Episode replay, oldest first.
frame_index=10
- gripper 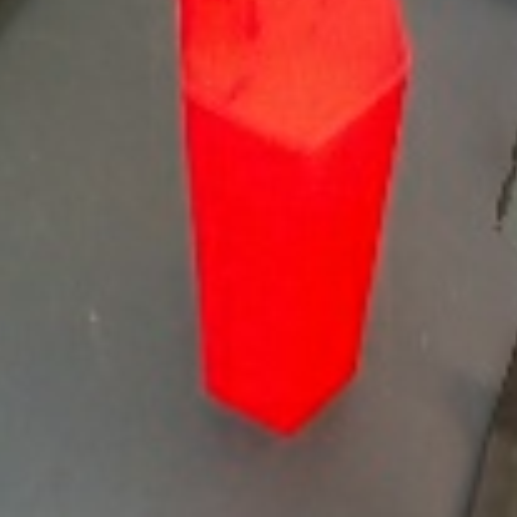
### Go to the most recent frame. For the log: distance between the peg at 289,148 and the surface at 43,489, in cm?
11.7 cm

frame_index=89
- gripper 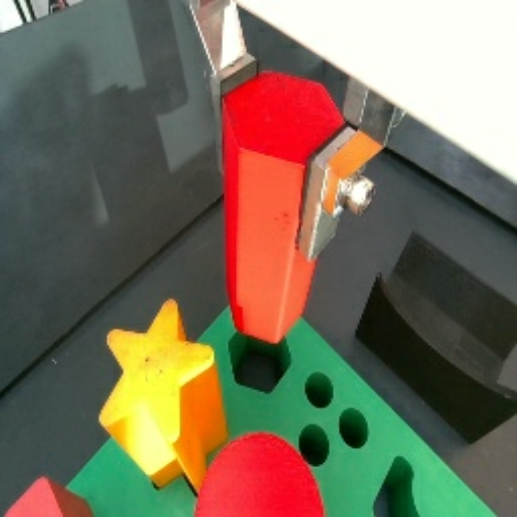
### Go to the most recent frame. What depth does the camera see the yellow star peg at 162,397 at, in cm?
14.3 cm

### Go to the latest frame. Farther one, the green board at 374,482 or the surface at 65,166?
The surface at 65,166

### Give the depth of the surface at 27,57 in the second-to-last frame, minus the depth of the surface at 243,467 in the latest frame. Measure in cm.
16.1 cm

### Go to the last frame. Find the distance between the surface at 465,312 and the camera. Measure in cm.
31.8 cm

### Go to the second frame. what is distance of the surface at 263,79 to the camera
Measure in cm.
14.1 cm

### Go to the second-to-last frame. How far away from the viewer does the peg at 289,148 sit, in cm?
14.7 cm

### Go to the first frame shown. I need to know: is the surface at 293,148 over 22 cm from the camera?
No

